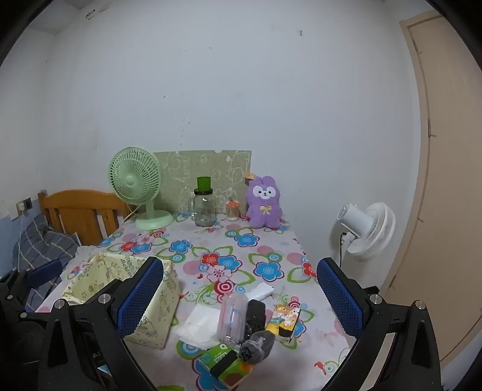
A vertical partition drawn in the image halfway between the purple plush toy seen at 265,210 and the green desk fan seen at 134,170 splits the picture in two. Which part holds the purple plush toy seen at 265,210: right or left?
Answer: right
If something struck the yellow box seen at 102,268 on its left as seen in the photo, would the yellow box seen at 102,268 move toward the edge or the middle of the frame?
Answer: the middle
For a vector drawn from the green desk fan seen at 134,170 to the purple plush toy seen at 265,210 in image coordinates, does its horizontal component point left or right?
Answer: right
